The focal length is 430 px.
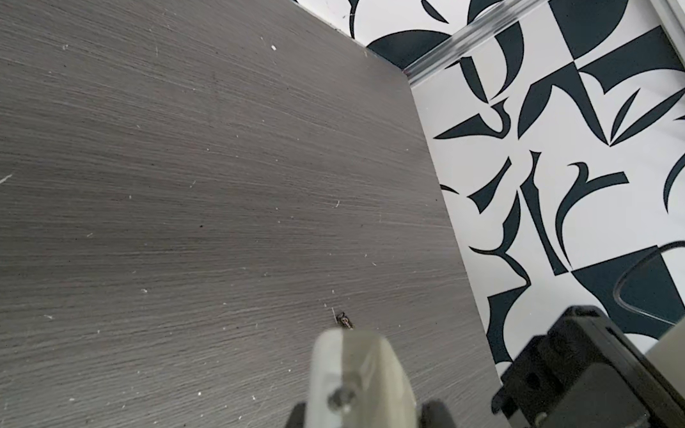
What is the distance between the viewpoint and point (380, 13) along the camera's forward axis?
76.1 centimetres

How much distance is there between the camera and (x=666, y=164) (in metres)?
0.643

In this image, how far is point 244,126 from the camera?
472 mm

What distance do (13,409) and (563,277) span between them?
0.741m

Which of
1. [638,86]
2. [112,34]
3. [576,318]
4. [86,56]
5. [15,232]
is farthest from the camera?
[638,86]

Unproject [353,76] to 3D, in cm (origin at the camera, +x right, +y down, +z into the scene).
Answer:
(2.1, -22.0, 71.3)

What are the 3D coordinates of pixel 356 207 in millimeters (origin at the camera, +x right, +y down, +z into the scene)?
(22, -10, 582)

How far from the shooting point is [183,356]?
1.115ft

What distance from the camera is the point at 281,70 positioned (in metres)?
0.559

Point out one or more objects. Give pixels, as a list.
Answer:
- remote (360, 402)

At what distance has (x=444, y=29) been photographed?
842 mm

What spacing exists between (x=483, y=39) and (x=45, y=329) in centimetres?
84.0

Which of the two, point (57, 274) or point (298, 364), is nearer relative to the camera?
point (57, 274)

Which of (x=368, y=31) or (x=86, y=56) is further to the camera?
(x=368, y=31)

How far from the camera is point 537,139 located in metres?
0.772

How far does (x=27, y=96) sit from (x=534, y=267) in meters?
0.746

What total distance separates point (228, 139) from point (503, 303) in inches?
23.31

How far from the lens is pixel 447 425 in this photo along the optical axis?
0.279 feet
